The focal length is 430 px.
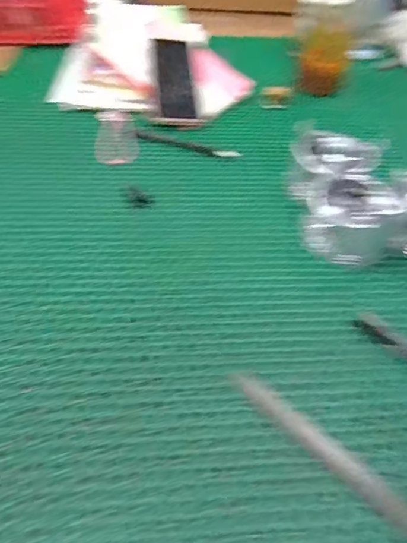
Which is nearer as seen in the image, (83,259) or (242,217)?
(83,259)

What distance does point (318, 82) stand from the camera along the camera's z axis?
0.705m

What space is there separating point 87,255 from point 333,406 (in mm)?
276

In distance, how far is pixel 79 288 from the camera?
0.416 metres

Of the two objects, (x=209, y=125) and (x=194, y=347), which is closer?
(x=194, y=347)

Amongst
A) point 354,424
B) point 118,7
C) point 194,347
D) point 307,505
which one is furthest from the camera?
point 118,7

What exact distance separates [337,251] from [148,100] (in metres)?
0.347

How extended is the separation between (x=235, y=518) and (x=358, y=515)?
0.277ft

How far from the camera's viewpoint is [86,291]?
41.4 centimetres

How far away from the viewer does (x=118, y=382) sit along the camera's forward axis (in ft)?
1.171

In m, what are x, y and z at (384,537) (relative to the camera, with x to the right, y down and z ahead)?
(0.121, 0.179, 0.288)

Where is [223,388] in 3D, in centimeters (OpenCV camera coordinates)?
(1.6, 9.7, 35.5)

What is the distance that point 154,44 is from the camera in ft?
2.105

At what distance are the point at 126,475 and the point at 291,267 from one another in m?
0.252

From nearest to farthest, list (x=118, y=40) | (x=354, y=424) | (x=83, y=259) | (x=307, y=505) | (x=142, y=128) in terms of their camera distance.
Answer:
(x=307, y=505) → (x=354, y=424) → (x=83, y=259) → (x=142, y=128) → (x=118, y=40)

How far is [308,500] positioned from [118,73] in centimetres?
57.9

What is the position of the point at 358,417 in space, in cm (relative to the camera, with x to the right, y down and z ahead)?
(12.4, 11.7, 34.5)

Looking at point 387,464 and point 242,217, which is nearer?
point 387,464

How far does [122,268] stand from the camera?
1.431 feet

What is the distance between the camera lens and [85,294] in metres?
0.412

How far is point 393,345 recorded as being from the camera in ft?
1.261

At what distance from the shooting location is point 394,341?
387 mm

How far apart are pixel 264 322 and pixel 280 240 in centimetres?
11.1
